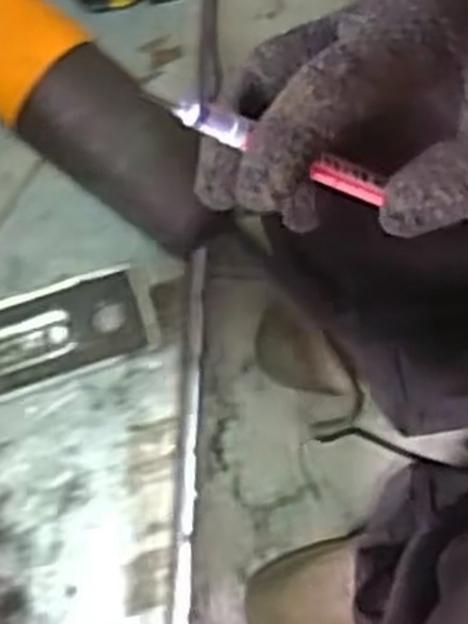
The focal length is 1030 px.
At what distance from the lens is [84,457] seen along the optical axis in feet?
1.630

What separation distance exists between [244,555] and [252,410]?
13.3 centimetres

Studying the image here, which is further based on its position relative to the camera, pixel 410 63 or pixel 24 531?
pixel 24 531

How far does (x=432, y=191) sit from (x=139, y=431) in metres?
0.201

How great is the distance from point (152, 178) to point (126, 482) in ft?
0.464

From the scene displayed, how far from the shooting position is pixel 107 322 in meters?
0.497

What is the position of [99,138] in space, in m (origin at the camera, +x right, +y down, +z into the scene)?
(-0.062, -0.080, 0.470)

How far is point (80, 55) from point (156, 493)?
0.680 ft

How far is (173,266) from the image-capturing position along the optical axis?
511mm

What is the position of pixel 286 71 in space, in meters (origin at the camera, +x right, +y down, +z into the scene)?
(0.018, -0.085, 0.355)

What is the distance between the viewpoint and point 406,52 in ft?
1.126

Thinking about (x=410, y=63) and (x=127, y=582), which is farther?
(x=127, y=582)

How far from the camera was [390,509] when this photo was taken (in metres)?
0.931

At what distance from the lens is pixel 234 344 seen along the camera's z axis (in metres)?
1.043

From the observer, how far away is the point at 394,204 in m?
0.373

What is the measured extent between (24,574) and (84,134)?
0.199 m

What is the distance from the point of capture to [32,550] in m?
0.490

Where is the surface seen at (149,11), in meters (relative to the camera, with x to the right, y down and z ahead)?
(-0.046, -0.160, 0.536)

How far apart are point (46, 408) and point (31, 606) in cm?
8.5

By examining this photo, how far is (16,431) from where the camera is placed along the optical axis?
499 millimetres
